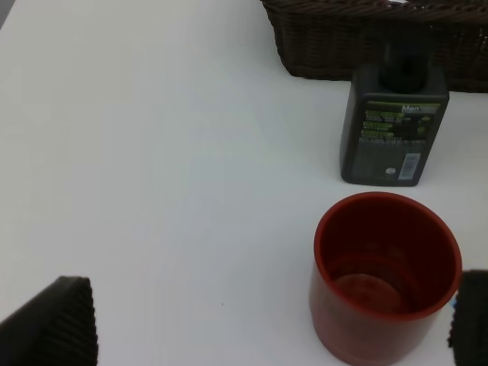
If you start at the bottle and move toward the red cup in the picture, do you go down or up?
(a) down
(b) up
a
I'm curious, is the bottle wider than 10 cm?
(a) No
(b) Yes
a
